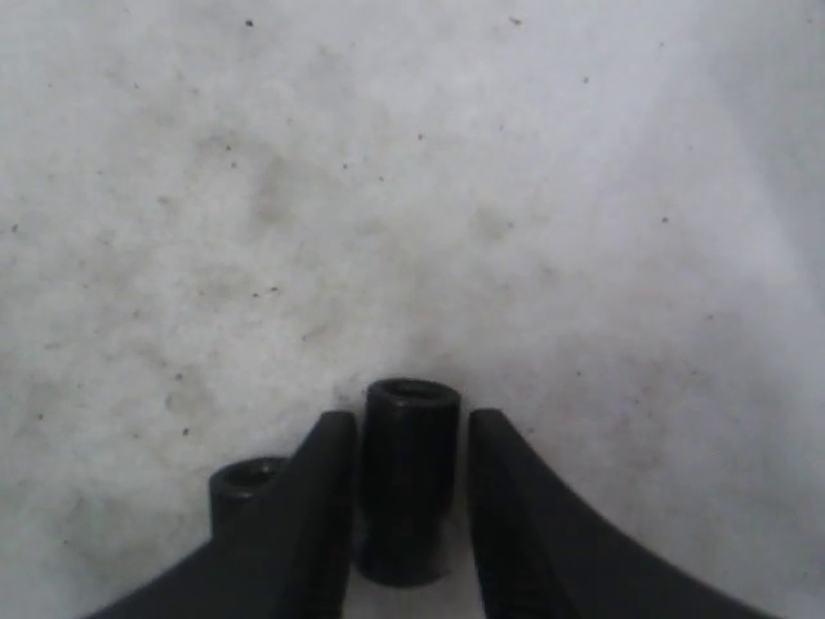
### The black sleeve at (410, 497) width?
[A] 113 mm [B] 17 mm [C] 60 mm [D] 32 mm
[B] 17 mm

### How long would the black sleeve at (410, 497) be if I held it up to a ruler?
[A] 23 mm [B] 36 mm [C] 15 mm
[B] 36 mm

